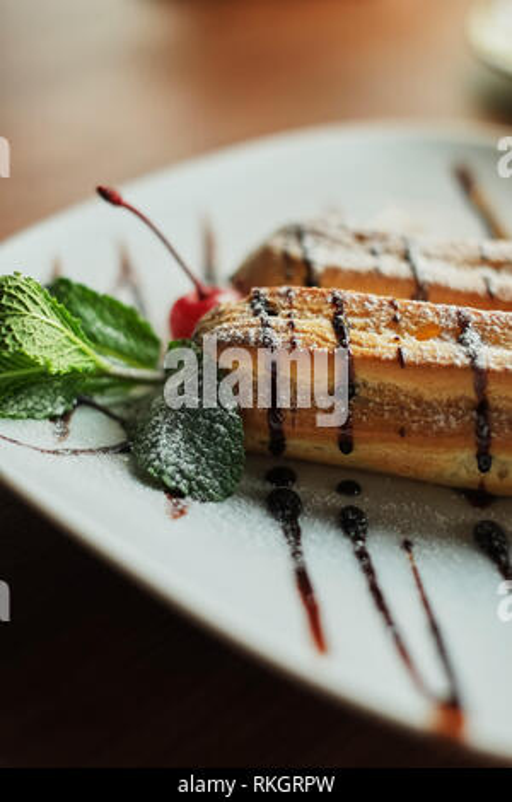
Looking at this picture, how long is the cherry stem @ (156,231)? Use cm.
~4.3 cm
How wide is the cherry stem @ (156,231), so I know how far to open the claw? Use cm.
~0.2 cm
